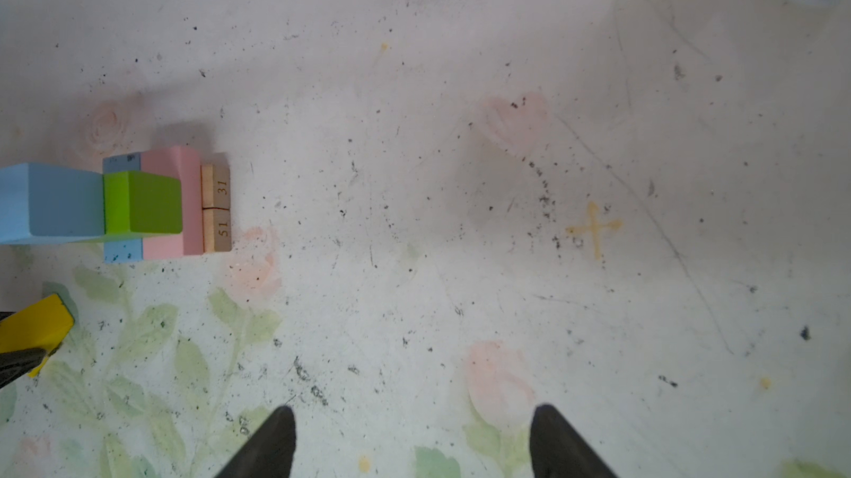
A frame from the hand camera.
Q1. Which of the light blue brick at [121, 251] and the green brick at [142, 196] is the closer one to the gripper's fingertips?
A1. green brick

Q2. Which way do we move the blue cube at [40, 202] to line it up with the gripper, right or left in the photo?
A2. right

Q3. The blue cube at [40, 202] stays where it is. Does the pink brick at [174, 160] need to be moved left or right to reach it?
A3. left

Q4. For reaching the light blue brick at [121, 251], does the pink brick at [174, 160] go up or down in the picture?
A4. down

